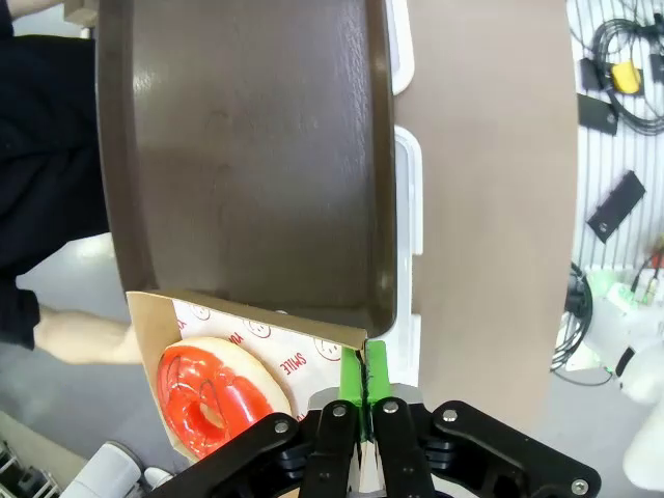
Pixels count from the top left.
1. Which is farther away in this picture, the spot at (306, 310) or the spot at (369, 366)?
spot at (306, 310)
2. Which is farther away in this picture, the spot at (340, 119) or the spot at (7, 245)?
spot at (7, 245)
3. Which is farther away in this picture, the spot at (59, 20) or the spot at (45, 327)?
spot at (59, 20)
4. Determine the distance from the spot at (340, 119) to the spot at (319, 259). (Unit: cm) Number only.
12.3
5. The spot at (369, 366) to the spot at (45, 327), how far in cm? Number only.
54.5
